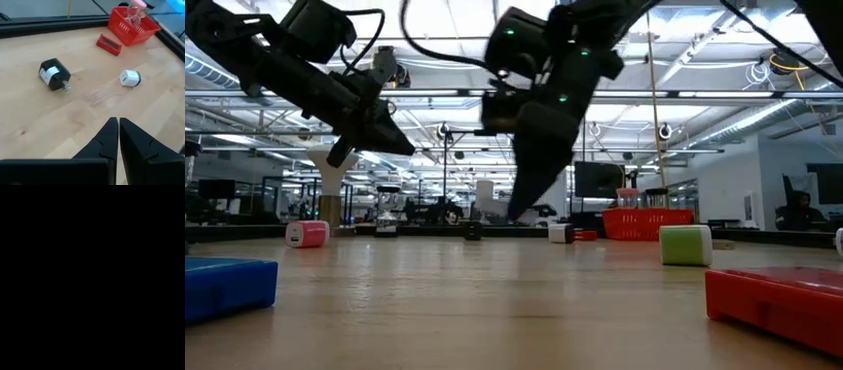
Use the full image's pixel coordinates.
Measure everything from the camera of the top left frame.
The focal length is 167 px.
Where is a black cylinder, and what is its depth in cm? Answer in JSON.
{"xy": [54, 75], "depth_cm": 24.4}
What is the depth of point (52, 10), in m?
1.956
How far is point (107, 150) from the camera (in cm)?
6.4
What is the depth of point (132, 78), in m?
0.341
